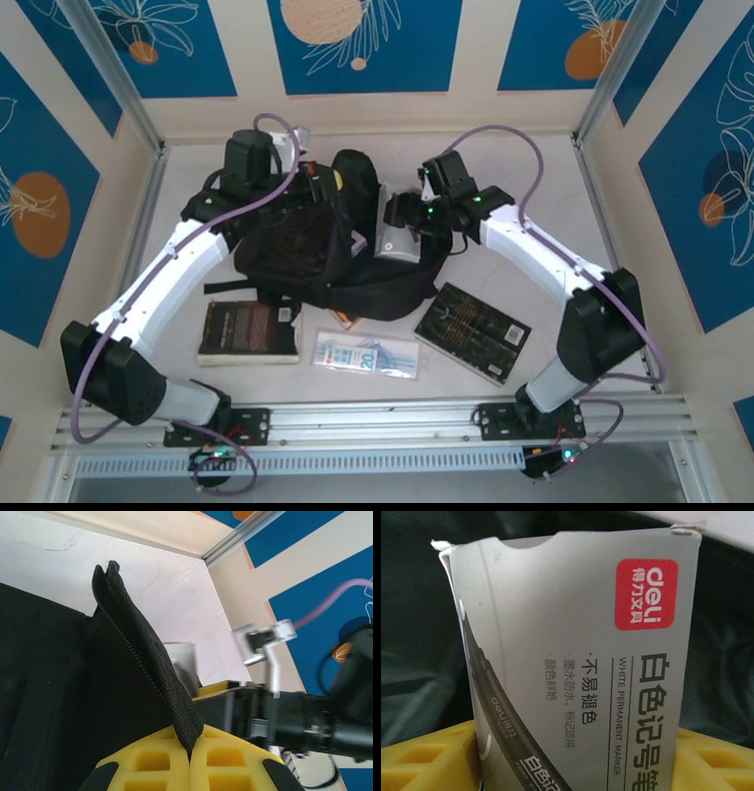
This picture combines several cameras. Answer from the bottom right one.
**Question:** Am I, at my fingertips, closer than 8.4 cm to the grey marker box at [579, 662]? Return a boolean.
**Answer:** True

